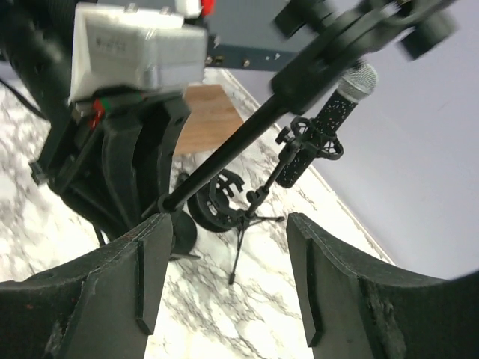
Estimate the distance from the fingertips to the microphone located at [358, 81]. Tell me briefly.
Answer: About 13 inches from the microphone located at [358, 81].
